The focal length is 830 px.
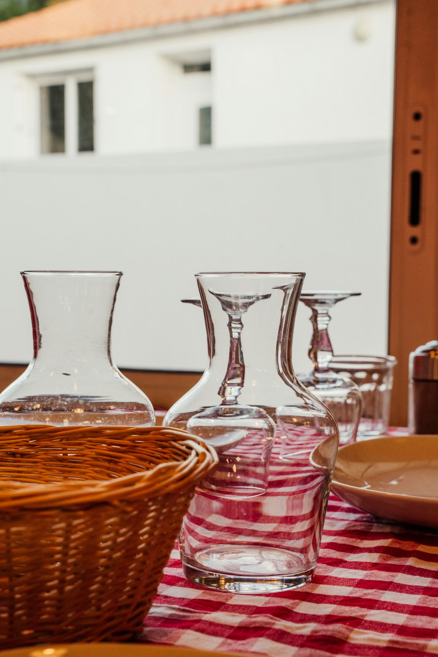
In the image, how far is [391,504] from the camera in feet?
2.58

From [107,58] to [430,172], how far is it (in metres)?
0.98

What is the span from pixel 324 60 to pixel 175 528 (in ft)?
6.21

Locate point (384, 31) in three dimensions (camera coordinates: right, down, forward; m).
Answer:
(0.43, -0.76, 2.15)

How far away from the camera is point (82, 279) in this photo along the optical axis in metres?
0.81

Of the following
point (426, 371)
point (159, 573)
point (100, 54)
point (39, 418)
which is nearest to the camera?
point (159, 573)

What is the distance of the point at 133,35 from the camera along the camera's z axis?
2341 mm

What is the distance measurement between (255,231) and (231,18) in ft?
1.89

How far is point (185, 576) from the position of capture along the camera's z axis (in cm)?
68

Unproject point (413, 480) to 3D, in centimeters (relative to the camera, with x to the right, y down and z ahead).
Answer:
(24, 19, 103)

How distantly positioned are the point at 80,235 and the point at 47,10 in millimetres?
668

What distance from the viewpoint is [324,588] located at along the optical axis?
664mm

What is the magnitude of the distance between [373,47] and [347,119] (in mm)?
190

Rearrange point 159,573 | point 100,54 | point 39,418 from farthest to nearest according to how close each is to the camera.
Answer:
1. point 100,54
2. point 39,418
3. point 159,573

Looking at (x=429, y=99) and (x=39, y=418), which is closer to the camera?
(x=39, y=418)

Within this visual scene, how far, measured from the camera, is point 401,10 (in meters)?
2.03

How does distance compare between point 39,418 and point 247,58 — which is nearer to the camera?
point 39,418

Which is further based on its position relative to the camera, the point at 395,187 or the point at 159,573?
the point at 395,187

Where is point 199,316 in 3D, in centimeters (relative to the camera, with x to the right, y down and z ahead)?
(-5, -3, 235)

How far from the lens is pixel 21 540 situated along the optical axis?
475mm

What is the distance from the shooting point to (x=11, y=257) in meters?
2.53

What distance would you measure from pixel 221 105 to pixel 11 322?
923 mm

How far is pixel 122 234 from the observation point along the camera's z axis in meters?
2.41
